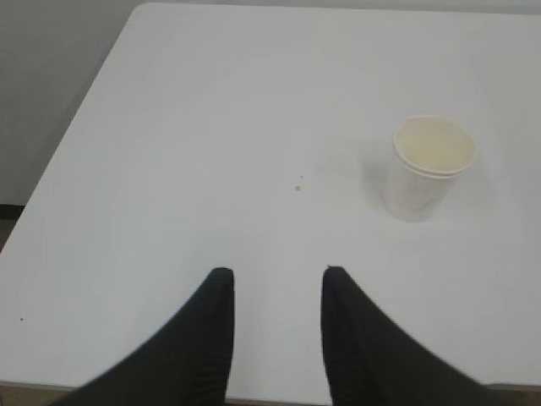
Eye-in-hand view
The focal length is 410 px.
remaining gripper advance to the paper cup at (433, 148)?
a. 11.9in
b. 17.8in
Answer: a
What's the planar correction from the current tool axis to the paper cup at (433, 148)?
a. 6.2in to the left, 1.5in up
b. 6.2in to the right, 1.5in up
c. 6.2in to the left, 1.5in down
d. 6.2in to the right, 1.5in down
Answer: d
